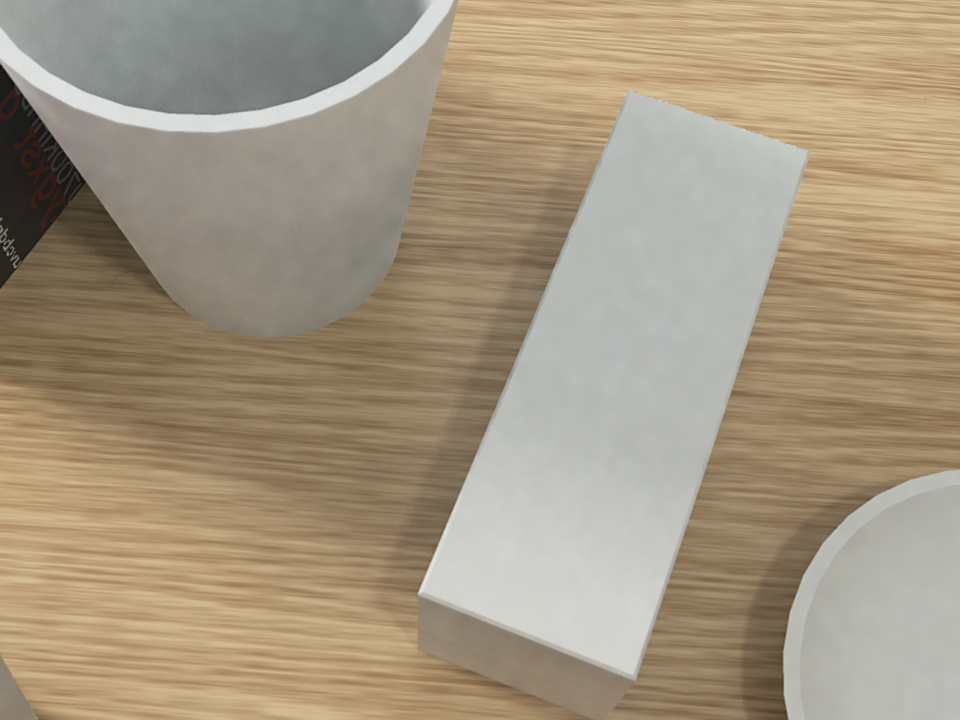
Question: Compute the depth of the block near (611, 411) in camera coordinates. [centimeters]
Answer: 22.9

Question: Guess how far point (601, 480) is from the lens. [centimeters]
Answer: 22.4

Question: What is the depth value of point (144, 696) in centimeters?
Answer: 24.6

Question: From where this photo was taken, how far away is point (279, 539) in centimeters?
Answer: 26.1

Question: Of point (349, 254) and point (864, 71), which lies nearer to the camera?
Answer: point (349, 254)

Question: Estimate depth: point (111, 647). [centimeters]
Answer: 25.0

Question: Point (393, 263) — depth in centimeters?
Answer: 28.9

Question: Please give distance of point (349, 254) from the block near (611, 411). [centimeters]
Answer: 6.1

